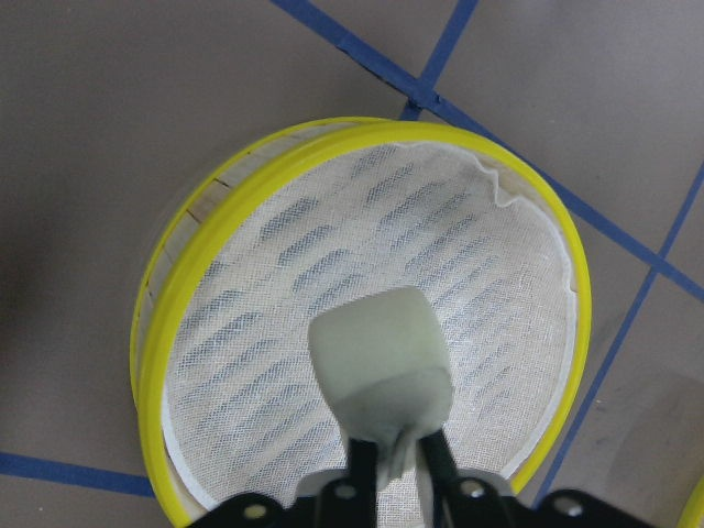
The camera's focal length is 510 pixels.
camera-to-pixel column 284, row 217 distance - 21.8 cm
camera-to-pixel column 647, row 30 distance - 32.2 cm
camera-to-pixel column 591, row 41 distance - 30.4 cm
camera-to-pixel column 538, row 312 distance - 28.1 cm
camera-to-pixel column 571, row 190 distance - 32.7 cm
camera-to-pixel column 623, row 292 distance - 37.2 cm
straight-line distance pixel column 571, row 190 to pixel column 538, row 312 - 9.5 cm
